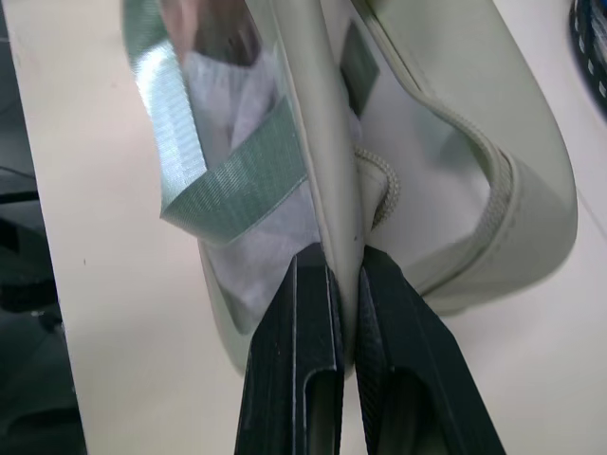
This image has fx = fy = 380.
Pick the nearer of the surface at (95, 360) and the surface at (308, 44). surface at (308, 44)
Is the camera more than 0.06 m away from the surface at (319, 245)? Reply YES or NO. YES
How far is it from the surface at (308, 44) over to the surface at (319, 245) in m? 0.043
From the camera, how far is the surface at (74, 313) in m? 0.195
